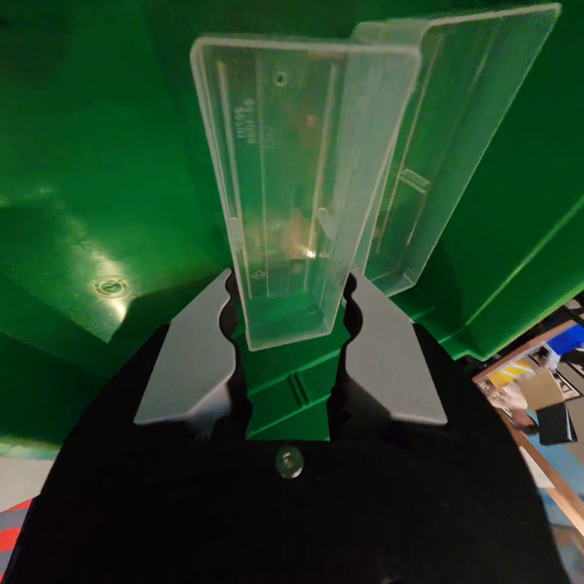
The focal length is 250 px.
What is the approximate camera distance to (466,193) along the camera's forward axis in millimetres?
149

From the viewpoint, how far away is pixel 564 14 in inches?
3.52

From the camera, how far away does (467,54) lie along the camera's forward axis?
99mm

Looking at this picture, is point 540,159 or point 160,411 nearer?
point 160,411

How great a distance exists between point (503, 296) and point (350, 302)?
12.1 cm

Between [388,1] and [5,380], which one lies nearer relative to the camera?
[388,1]

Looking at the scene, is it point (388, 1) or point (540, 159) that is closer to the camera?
point (388, 1)

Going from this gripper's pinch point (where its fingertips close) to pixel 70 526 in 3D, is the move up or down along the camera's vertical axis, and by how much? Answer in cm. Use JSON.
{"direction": "down", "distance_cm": 5.7}

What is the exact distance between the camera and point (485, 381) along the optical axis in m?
2.443

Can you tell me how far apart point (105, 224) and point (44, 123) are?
0.038 metres

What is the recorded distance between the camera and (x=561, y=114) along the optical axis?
0.101 meters

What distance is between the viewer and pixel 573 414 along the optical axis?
157.12 inches

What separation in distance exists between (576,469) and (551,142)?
6.252 metres

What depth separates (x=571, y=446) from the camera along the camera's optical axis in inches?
157.14

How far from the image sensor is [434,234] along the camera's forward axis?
0.152 m

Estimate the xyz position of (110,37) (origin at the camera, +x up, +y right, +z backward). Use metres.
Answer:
(0.076, -0.054, -0.073)

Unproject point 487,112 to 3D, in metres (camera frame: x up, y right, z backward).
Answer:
(0.078, 0.085, -0.107)

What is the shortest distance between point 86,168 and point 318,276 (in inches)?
4.63

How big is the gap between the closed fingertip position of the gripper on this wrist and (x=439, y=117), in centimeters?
10.5

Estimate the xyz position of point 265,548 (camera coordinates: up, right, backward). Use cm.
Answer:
(-4.1, -0.4, -3.9)

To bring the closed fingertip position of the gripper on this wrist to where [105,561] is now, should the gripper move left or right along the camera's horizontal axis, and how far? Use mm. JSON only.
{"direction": "left", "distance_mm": 29}

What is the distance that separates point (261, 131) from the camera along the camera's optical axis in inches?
3.93

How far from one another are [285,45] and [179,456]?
116mm

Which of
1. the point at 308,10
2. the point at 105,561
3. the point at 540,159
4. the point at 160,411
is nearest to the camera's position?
the point at 105,561

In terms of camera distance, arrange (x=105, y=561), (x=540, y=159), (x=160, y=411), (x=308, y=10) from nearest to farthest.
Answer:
(x=105, y=561)
(x=160, y=411)
(x=308, y=10)
(x=540, y=159)

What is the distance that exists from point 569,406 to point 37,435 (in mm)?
6406

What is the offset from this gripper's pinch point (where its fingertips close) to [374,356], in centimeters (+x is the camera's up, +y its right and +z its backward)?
(-3.5, 2.6, 7.4)
